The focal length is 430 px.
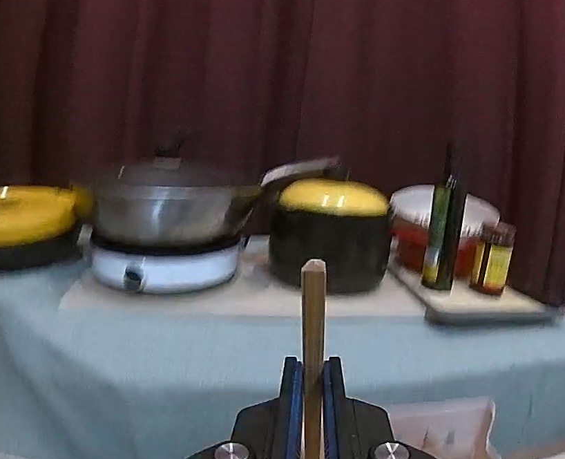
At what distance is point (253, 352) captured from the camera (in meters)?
0.560

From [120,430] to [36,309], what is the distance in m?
0.207

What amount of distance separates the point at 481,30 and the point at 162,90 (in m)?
0.841

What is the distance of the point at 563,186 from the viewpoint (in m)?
0.917

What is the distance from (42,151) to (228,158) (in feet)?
1.593

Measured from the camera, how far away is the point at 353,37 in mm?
955

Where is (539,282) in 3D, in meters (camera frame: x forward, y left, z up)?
(0.962, -0.670, -0.127)

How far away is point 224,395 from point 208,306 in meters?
0.148

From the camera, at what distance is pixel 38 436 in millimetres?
497

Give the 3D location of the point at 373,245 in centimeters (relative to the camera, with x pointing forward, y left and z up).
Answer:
(69.7, -15.1, -2.5)

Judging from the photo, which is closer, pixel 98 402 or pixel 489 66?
pixel 98 402

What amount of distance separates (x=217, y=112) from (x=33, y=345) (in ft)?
2.268

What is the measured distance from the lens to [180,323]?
579 mm

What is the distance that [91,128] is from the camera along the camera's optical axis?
939mm

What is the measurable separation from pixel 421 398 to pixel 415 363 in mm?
52

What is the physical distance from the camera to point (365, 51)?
3.230 ft

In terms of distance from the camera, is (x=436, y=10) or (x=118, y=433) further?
(x=436, y=10)

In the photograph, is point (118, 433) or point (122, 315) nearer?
point (118, 433)

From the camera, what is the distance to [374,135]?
1034 millimetres

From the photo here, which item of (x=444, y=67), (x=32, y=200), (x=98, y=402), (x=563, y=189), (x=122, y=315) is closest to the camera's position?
(x=98, y=402)

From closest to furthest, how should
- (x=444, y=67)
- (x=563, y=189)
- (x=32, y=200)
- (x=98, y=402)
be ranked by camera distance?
(x=98, y=402)
(x=32, y=200)
(x=563, y=189)
(x=444, y=67)

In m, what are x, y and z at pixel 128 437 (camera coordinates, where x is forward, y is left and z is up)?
(0.506, 0.217, -0.279)

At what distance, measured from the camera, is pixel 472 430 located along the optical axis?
1.146ft
